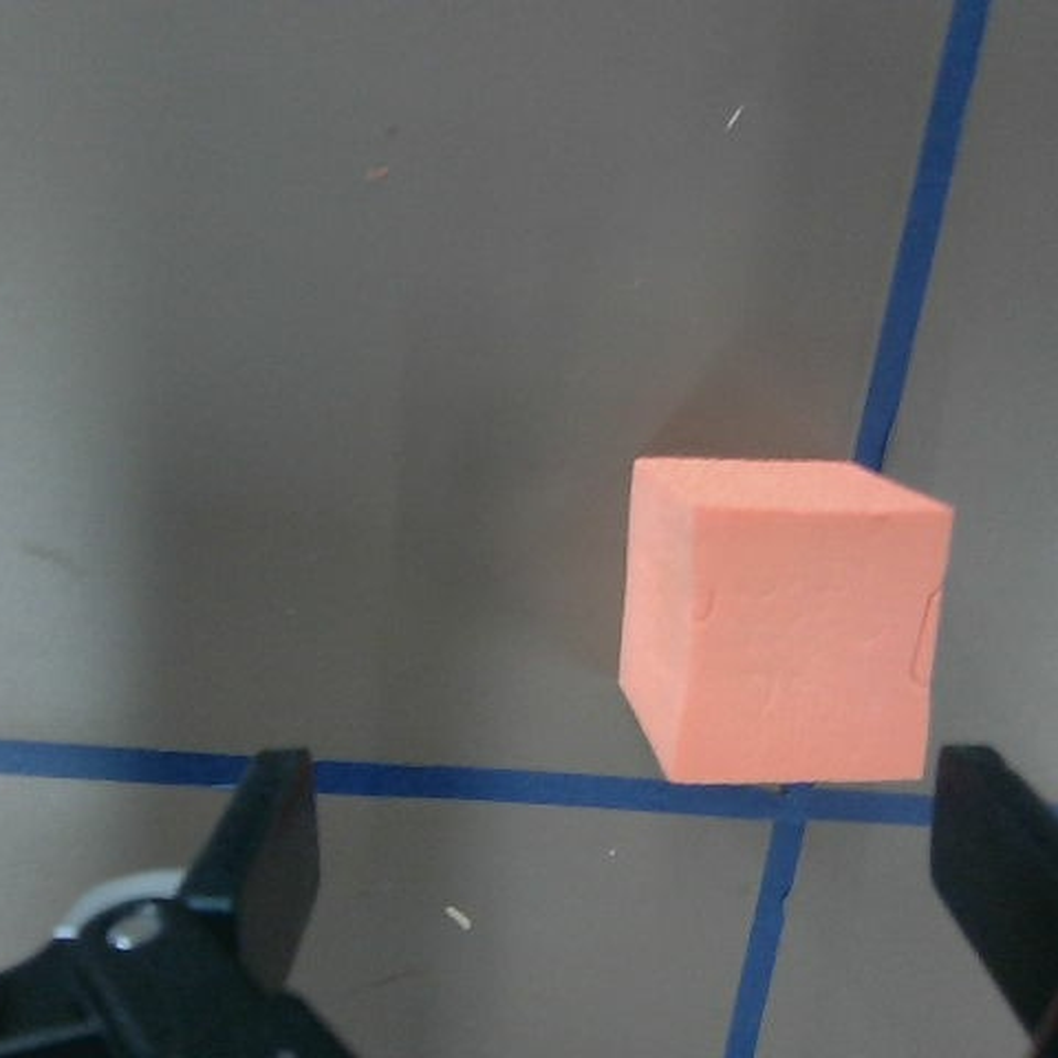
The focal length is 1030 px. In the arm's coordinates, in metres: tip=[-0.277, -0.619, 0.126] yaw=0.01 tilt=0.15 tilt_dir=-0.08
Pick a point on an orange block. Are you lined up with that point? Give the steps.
Orange block: pixel (781, 618)
Spot straight below the gripper: (532, 571)
Error right in the image ≈ 0.049 m
Error up in the image ≈ 0.003 m
Image right, in the arm's axes = (cos(yaw), sin(yaw)) = (cos(0.01), sin(0.01)) = (1.000, 0.010)
Image up, in the arm's axes = (-sin(yaw), cos(yaw)) = (-0.010, 1.000)
Move = error right * image right + error up * image up = 0.049 * (1.000, 0.010) + 0.003 * (-0.010, 1.000) = (0.049, 0.003) m
Goal = tip + move = (-0.277, -0.619) + (0.049, 0.003) = (-0.228, -0.616) m
Length of the move = sqrt(0.049^2 + 0.003^2) = 0.049 m
Lined up (within 0.02 m)? 0.049 >= 0.02, so no
